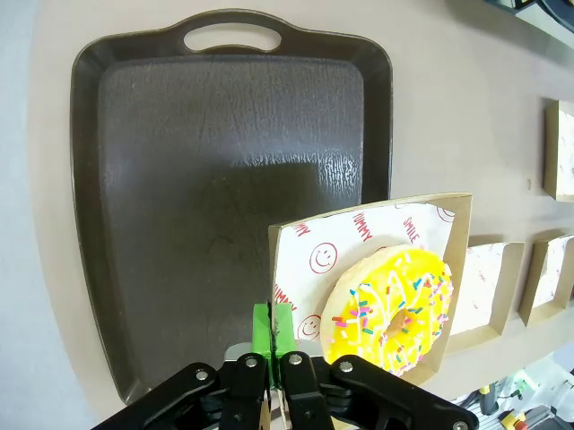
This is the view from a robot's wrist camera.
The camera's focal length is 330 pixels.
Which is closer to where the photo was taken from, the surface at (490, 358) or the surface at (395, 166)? the surface at (395, 166)
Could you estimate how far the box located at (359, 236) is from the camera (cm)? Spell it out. sixteen centimetres
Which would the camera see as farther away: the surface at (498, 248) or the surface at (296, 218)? the surface at (498, 248)
